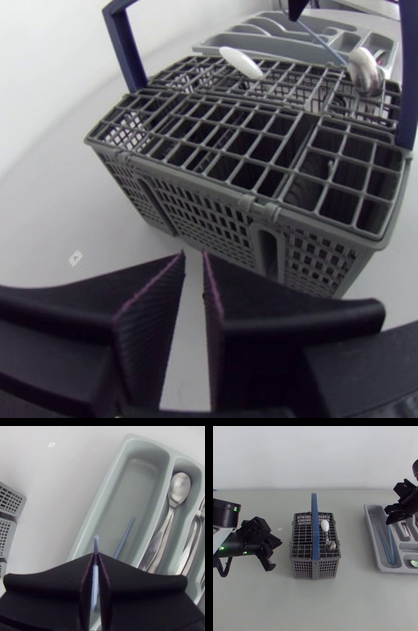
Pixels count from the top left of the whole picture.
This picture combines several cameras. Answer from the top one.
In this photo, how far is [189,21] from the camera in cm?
71.8

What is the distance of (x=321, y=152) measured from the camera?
12.2 cm

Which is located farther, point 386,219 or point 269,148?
point 269,148

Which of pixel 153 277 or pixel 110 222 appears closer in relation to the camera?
pixel 153 277

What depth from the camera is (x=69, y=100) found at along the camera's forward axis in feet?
1.754

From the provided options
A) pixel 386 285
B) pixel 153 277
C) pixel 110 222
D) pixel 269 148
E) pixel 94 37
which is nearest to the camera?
pixel 153 277

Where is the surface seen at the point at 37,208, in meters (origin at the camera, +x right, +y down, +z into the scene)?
(-0.269, 0.004, 0.352)

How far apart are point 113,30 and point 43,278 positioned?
11.00 inches

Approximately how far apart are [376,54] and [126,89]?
546 mm

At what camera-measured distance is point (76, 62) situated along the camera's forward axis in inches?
19.93

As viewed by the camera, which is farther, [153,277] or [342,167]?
[342,167]

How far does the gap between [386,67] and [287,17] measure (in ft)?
1.063

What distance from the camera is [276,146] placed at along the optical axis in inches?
5.60

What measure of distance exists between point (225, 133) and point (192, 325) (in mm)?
154

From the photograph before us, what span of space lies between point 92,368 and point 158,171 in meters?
0.125

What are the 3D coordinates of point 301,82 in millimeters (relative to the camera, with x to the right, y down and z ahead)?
(68, -90, 167)

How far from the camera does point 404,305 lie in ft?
0.535

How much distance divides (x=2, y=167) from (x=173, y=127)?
532mm

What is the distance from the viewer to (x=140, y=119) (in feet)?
0.634

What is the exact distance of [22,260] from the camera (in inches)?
11.58

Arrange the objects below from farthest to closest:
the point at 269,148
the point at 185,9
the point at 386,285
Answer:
the point at 185,9, the point at 386,285, the point at 269,148

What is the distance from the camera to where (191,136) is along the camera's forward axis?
6.21 inches

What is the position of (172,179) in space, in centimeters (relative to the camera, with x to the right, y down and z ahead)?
(-2.0, -1.6, 14.5)
